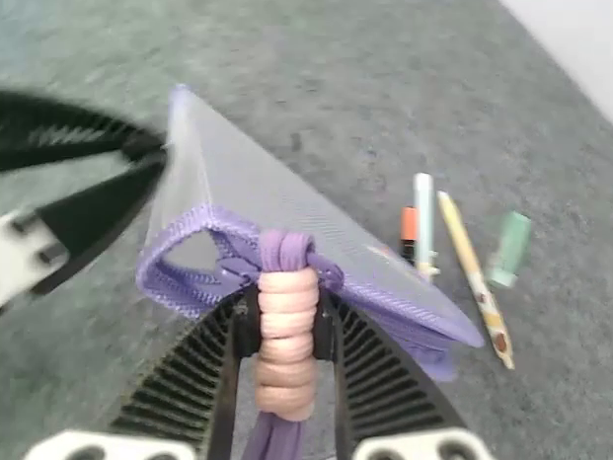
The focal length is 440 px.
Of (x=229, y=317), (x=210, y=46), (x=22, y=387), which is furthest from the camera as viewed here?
(x=210, y=46)

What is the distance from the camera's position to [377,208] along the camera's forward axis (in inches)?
13.44

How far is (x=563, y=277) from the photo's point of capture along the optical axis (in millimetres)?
361

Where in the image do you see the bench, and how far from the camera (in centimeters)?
[341,83], 35.3 centimeters

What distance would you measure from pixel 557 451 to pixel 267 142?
325 mm

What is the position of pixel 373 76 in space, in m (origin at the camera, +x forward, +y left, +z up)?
(0.359, -0.054, 0.124)

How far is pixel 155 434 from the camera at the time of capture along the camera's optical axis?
81 millimetres

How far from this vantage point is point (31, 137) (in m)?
0.163

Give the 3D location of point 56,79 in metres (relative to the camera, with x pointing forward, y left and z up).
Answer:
(0.314, 0.173, 0.104)

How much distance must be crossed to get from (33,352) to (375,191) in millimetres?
256

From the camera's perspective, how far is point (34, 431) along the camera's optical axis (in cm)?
27.9

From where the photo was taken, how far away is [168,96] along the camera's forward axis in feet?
1.071

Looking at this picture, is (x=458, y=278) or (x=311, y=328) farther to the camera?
(x=458, y=278)

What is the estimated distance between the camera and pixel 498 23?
0.388 metres

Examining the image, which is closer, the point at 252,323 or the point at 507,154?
the point at 252,323

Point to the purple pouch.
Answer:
(251, 201)

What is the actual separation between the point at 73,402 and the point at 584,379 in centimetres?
37.5

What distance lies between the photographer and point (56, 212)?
158mm

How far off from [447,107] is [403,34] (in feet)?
0.234
